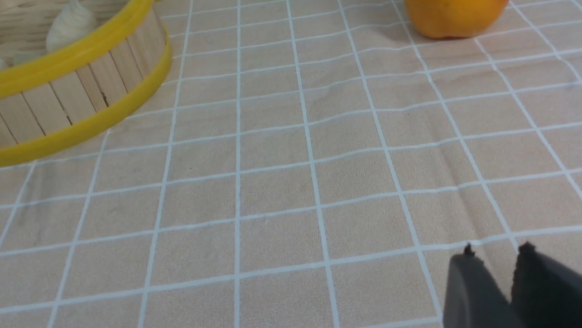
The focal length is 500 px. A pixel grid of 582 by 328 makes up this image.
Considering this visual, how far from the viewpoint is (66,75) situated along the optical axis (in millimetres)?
344

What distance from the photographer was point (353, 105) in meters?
0.364

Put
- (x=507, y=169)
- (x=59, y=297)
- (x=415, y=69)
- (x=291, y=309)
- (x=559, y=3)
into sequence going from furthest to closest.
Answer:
(x=559, y=3) > (x=415, y=69) > (x=507, y=169) > (x=59, y=297) > (x=291, y=309)

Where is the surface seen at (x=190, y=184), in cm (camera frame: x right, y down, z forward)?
(-6.5, 1.3, 32.6)

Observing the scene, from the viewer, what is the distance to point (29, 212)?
1.071 feet

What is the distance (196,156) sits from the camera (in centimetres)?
34.6

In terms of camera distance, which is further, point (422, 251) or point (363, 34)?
point (363, 34)

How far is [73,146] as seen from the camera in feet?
1.219

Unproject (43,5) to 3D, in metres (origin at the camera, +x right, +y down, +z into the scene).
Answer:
(-0.237, -0.151, 0.492)

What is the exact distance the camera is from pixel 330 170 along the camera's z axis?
0.318 meters

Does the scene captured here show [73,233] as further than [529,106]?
No

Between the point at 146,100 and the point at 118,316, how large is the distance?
0.633ft

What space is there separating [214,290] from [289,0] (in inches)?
13.03

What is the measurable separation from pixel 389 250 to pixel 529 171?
0.100m

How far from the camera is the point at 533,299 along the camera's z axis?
0.096 m

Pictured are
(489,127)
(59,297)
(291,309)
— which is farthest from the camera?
(489,127)

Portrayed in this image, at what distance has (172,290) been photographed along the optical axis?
268mm

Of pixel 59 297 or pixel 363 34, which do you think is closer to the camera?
pixel 59 297

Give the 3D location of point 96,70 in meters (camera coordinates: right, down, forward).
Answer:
(-0.136, -0.065, 0.358)

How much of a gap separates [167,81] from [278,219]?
188mm

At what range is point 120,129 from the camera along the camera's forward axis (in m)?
0.380

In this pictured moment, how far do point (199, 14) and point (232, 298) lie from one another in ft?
1.090

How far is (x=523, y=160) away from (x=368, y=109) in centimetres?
10.7
